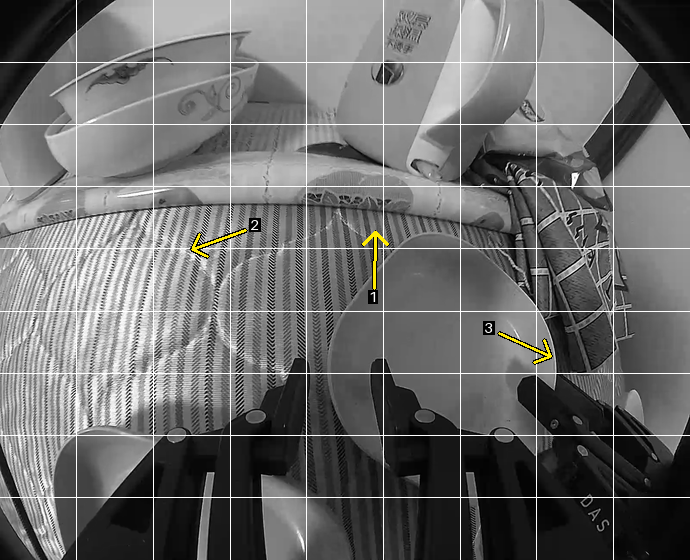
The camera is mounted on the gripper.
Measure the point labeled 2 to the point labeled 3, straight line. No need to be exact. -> about 25 centimeters
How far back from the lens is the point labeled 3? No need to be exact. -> about 14 centimeters
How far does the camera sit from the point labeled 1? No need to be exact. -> about 18 centimeters
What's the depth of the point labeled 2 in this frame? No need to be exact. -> about 14 centimeters
